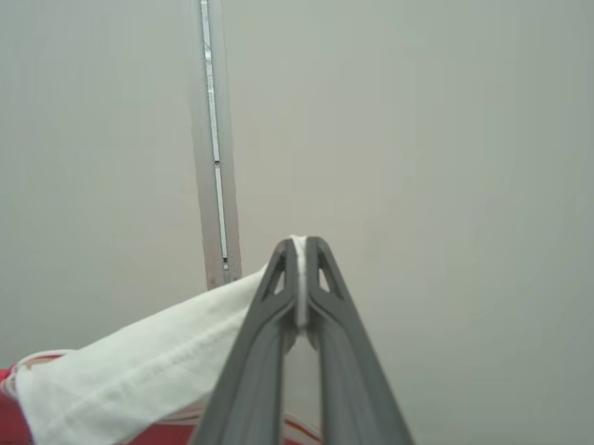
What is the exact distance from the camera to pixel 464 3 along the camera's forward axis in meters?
0.42

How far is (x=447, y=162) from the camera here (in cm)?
44.5

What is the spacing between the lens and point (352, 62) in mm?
436

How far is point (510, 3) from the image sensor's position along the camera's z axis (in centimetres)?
41.2

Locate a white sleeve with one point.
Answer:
(193, 351)
